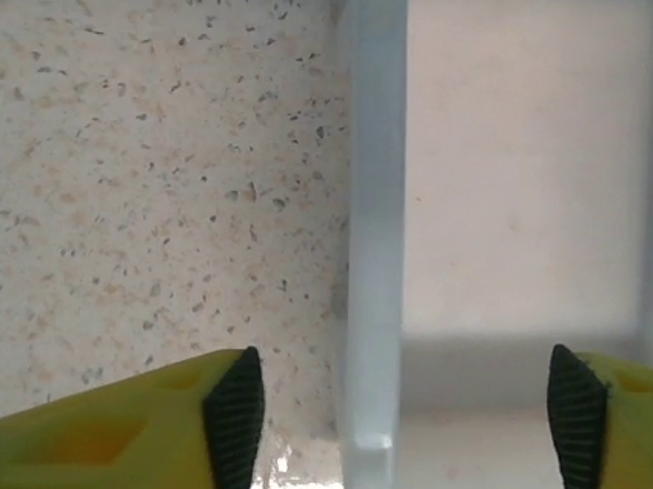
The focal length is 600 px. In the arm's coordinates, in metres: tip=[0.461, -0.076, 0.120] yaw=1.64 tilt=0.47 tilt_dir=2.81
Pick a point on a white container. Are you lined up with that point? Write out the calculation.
White container: pixel (619, 59)
Going straight down, the gripper lands at: (380, 327)
Error right in the image ≈ 0.094 m
Error up in the image ≈ 0.066 m
Image right, in the arm's axes = (cos(yaw), sin(yaw)) = (cos(1.64), sin(1.64)) = (-0.069, 0.998)
Image up, in the arm's axes = (-sin(yaw), cos(yaw)) = (-0.998, -0.069)
Move = error right × image right + error up × image up = 0.094 × (-0.069, 0.998) + 0.066 × (-0.998, -0.069) = (-0.072, 0.089) m
New position = tip + move = (0.461, -0.076) + (-0.072, 0.089) = (0.389, 0.013) m
Distance to move = √((-0.072)² + 0.089²) = 0.114 m
Lined up (within 0.02 m)? 0.114 ≥ 0.02, so no
